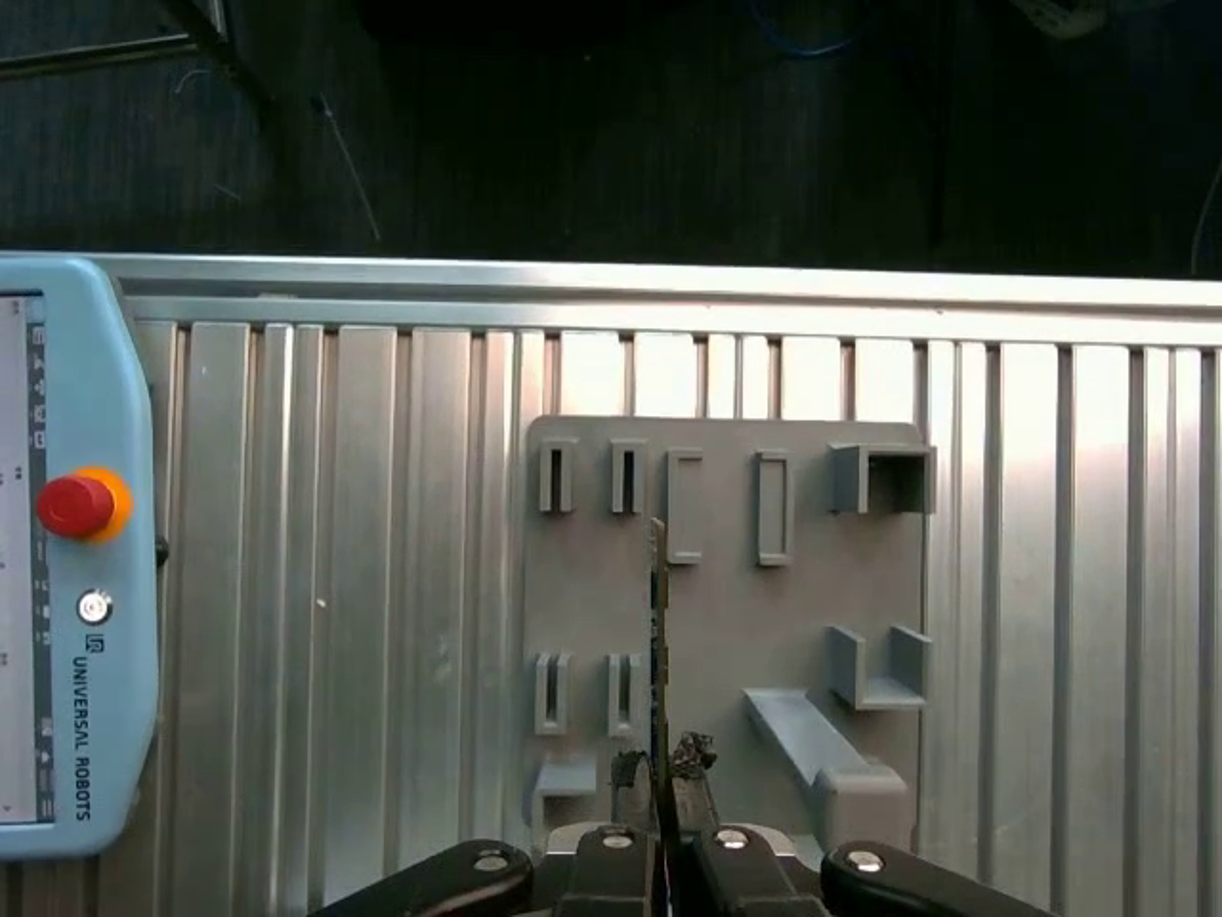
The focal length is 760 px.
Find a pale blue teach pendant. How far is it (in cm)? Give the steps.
Position in the image: (67, 575)
Endpoints: (79, 258), (79, 854)
Span in the image = 854 − 258 = 596 px
Real span ≈ 28.9 cm
Depth = focal length × real span ÷ span in the image = 760 × 28.9 ÷ 596 = 36.9 cm
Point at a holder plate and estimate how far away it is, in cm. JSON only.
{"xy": [764, 652], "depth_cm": 39.5}
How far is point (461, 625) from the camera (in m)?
0.399
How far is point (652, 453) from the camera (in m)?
0.394
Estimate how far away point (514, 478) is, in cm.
40.1
